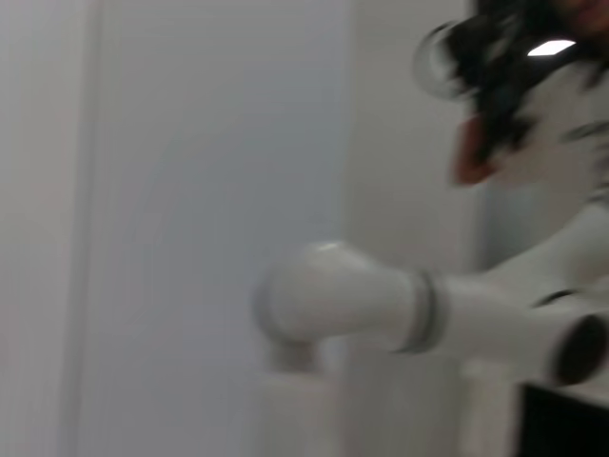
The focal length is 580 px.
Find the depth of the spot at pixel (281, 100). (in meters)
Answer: 0.897 meters
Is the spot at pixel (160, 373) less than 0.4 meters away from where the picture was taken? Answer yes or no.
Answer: no
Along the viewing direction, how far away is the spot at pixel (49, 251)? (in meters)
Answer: 0.820 meters
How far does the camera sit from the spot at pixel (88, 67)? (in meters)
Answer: 0.885 meters
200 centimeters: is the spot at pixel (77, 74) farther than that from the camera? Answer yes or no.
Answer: no
